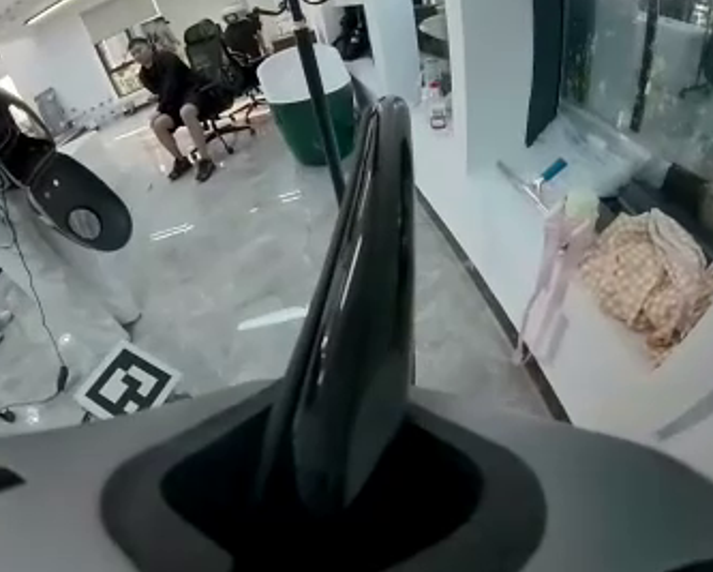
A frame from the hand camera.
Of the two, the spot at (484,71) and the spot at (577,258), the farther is the spot at (484,71).
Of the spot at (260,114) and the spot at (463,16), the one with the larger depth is the spot at (260,114).
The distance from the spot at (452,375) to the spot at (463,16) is 1065 mm.
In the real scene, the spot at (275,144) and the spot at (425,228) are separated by 1751 mm, point to point.
